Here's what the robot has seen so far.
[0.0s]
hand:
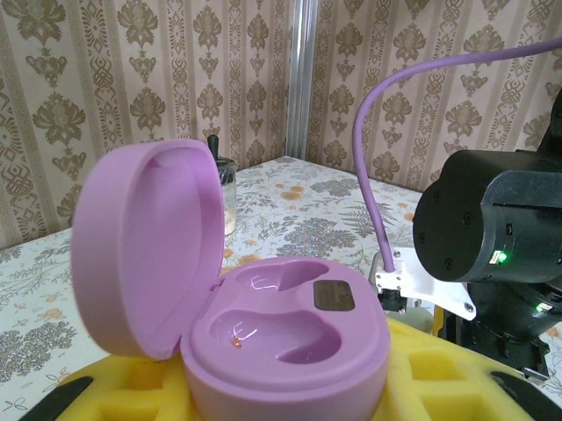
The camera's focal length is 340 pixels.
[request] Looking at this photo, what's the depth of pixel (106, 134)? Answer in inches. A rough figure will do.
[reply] 21 in
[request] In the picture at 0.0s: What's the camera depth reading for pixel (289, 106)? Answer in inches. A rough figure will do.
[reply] 36 in
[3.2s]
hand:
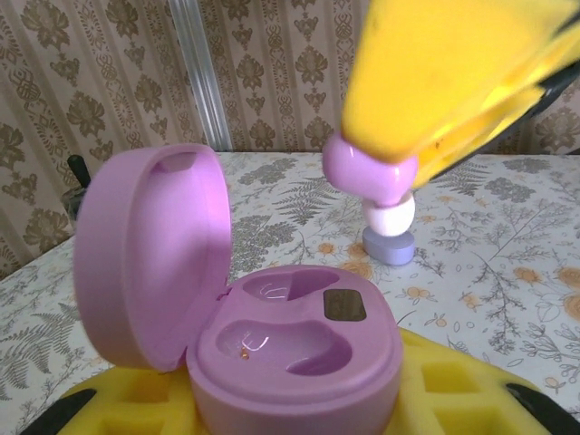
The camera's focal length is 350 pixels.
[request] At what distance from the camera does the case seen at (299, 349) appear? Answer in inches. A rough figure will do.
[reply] 3 in
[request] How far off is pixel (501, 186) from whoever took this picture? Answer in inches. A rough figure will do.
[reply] 19 in
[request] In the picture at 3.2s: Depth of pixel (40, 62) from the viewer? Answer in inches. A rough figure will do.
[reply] 20 in
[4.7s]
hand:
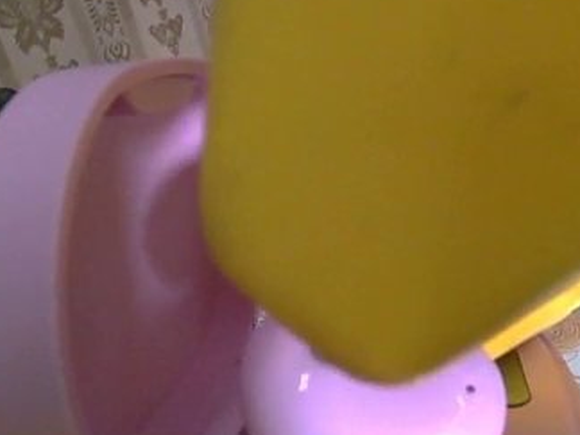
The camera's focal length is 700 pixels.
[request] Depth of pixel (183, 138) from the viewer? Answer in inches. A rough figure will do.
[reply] 3 in
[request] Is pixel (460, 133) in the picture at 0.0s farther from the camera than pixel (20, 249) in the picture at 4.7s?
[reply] yes
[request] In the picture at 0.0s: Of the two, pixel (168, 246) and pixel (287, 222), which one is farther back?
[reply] pixel (287, 222)
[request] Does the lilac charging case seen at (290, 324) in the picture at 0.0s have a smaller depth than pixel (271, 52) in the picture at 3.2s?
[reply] yes
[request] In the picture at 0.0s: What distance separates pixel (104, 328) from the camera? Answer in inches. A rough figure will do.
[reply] 2 in
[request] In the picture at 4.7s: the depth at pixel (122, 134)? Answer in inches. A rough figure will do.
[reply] 3 in
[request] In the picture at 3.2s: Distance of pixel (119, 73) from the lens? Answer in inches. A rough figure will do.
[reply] 25 in
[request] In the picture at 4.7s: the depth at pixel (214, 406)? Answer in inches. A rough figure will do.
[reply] 3 in
